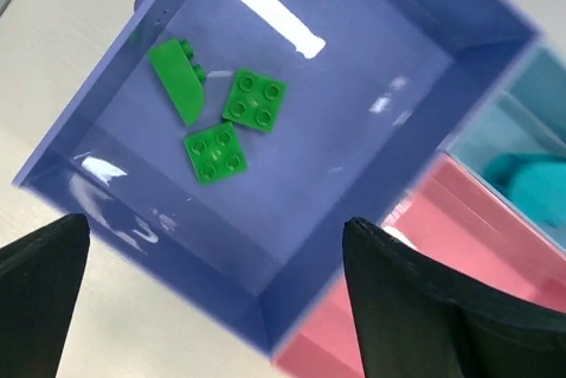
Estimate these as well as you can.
If this photo were mirrored left to right, would the teal lego at (553, 184) end up on the right half?
Answer: No.
Which way, left or right, would I slide the gripper in a photo edit to move it toward the teal lego at (553, 184)?
Answer: Right.
